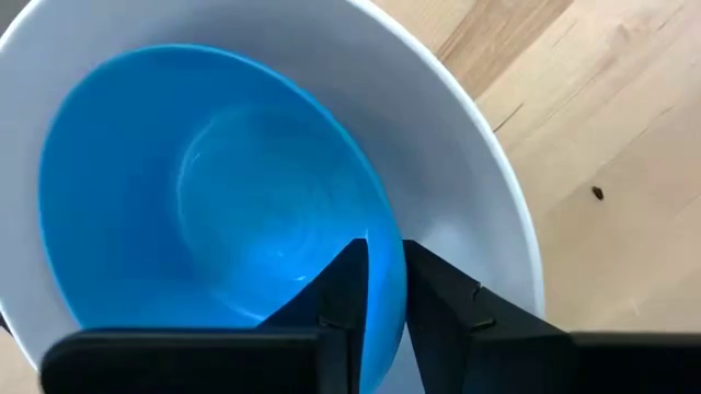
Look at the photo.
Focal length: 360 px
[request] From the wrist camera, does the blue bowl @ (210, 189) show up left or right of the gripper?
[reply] left
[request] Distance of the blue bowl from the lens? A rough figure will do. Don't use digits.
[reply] fourteen centimetres
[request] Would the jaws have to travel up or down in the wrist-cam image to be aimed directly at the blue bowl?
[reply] up
